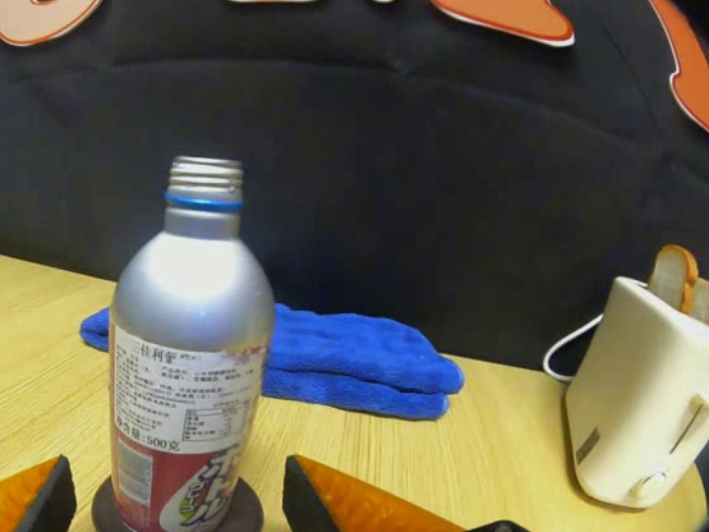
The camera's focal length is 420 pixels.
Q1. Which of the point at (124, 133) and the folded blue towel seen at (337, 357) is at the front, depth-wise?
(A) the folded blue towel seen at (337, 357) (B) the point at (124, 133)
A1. A

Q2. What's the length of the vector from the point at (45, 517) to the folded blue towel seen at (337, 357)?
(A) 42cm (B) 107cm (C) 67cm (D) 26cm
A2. D

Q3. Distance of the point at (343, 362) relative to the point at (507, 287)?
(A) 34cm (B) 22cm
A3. B

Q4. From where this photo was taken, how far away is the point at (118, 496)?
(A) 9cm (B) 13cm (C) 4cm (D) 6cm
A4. B

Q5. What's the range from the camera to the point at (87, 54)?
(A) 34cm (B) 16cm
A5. A

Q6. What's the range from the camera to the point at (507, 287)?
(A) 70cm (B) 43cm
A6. B

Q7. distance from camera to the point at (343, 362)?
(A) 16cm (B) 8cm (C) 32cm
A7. C

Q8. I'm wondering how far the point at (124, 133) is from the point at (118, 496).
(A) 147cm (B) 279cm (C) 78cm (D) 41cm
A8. D

